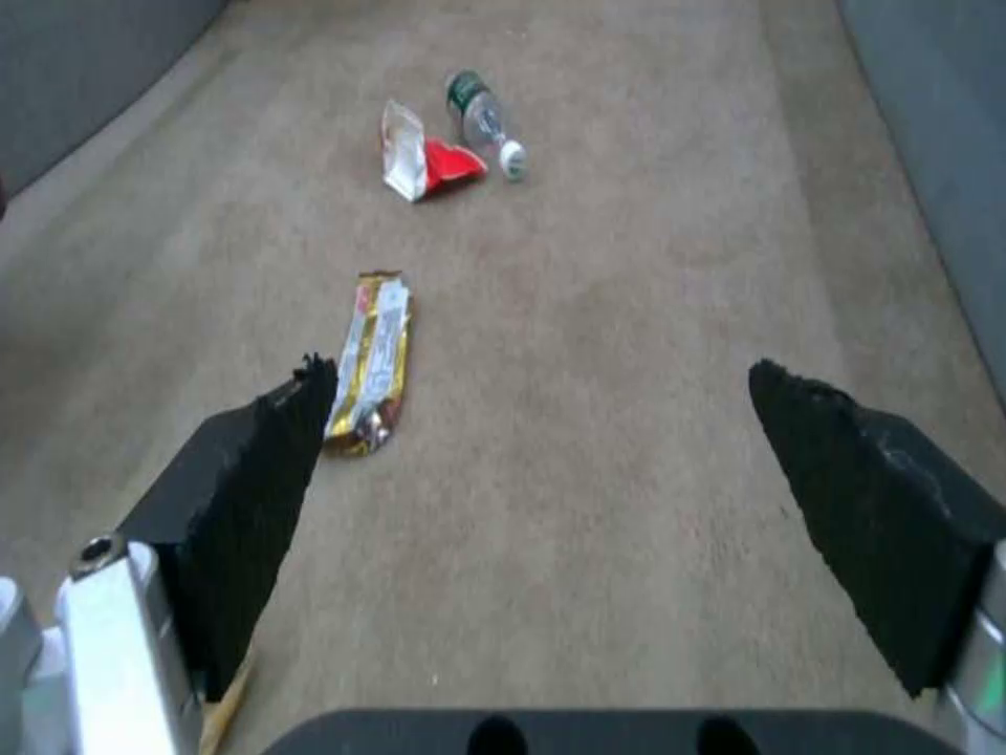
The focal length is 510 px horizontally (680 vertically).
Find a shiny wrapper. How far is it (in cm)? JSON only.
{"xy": [365, 412], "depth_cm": 45.2}
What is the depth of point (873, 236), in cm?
54.0
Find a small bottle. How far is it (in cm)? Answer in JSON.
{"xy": [473, 106], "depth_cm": 66.5}
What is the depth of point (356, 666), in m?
0.355
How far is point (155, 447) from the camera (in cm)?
47.8
